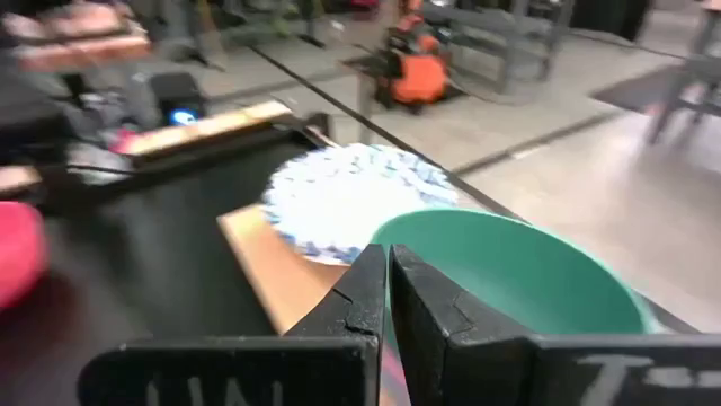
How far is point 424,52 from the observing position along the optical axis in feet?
10.91

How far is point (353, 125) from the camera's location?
295.7 cm

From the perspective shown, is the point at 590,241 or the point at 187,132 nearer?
the point at 187,132

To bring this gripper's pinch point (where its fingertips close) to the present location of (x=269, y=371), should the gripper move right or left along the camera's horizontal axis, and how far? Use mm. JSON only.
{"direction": "left", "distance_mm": 19}

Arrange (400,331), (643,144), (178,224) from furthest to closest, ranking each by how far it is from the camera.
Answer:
(643,144) → (178,224) → (400,331)

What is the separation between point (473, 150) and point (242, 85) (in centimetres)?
258.6

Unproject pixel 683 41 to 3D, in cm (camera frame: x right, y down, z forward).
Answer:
(380.3, -193.3, 431.1)

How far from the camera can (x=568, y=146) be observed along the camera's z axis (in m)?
2.47

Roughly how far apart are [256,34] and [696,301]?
18.930ft

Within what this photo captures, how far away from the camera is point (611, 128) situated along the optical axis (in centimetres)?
266.3

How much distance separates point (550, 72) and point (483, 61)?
73.5 centimetres

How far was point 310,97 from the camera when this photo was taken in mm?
3494

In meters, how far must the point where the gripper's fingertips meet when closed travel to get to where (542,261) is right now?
0.18

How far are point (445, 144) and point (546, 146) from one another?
67.7cm

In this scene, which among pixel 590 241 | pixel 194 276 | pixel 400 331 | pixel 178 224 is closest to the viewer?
pixel 400 331

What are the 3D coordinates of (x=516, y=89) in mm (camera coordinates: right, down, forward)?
(1440, -1068, 3397)

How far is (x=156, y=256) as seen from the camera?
438 mm

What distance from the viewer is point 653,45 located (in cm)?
434.5

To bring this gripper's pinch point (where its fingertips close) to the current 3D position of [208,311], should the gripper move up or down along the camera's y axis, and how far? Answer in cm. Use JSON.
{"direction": "down", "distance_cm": 9.0}

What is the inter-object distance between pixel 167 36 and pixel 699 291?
586.7 cm

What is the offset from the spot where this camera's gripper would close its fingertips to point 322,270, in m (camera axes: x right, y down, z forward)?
(-0.048, 0.044, 0.247)

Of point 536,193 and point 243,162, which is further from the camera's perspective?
point 536,193

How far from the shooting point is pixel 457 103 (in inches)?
125.29

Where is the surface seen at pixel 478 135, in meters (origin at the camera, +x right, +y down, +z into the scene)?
(0.843, -0.497, 2.649)

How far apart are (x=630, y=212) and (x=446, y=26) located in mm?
2679

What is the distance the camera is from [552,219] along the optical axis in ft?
6.04

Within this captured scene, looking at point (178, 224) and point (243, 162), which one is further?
point (243, 162)
